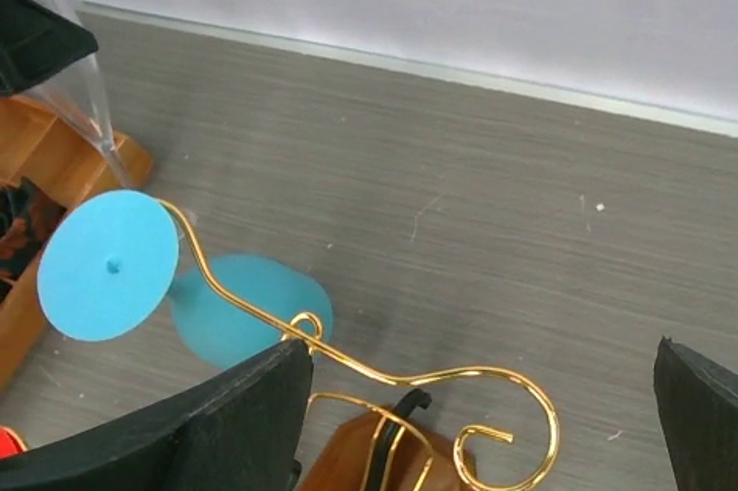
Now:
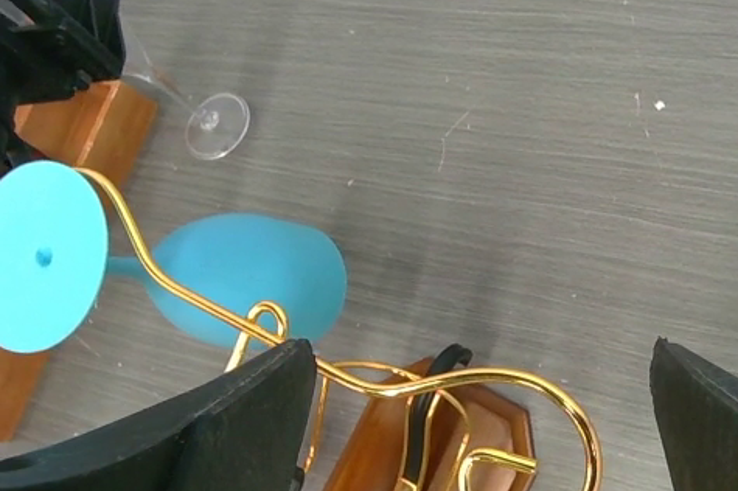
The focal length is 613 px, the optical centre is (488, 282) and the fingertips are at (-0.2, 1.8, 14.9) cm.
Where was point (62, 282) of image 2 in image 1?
[127, 288]
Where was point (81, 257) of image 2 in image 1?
[149, 269]
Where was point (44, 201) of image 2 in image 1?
[120, 222]
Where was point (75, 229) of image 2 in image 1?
[147, 246]
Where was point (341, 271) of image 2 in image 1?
[329, 315]
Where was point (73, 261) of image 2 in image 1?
[141, 272]
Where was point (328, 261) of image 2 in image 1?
[319, 306]
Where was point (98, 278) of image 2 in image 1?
[164, 288]
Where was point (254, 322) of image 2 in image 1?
[296, 327]
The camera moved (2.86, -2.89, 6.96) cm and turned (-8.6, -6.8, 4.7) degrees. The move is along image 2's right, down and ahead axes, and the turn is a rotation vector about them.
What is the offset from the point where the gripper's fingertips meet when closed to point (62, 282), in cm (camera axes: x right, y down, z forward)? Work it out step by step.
Match in image 1: (127, 288)
Lens distortion: small
Without the rotation = (127, 288) rotated by (8.6, 6.8, -4.7) degrees = (215, 223)
Parallax in x = 215 - 62 = 153 px
Pixels from centre = 215 - 488 = -273 px
Depth = (focal length * move right - pixels from centre * move ahead) / parallax = (613 * 2.86 - (-273) * 6.96) / 153 = (1753.18 - (-1900.08)) / 153 = 3653.26 / 153 = 23.9 cm
Right of the camera ~ -16.9 cm
Down from the camera ~ 0.0 cm
From the fingertips = (right, down, depth) - fingertips = (-16.9, 0.0, 23.9) - (-0.2, 1.8, 14.9) = (-16.7, -1.8, 9.0) cm
Between the fingers? no
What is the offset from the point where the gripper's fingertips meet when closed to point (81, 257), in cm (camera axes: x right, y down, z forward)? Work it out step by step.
Match in image 1: (149, 269)
Lens distortion: small
Without the rotation = (149, 269) rotated by (8.6, 6.8, -4.7) degrees = (232, 203)
Parallax in x = 232 - 81 = 151 px
Pixels from centre = 232 - 488 = -256 px
Depth = (focal length * move right - pixels from centre * move ahead) / parallax = (613 * 2.86 - (-256) * 6.96) / 151 = (1753.18 - (-1781.76)) / 151 = 3534.94 / 151 = 23.4 cm
Right of the camera ~ -15.8 cm
Down from the camera ~ -1.0 cm
From the fingertips = (right, down, depth) - fingertips = (-15.8, -1.0, 23.4) - (-0.2, 1.8, 14.9) = (-15.6, -2.8, 8.5) cm
Between the fingers? no
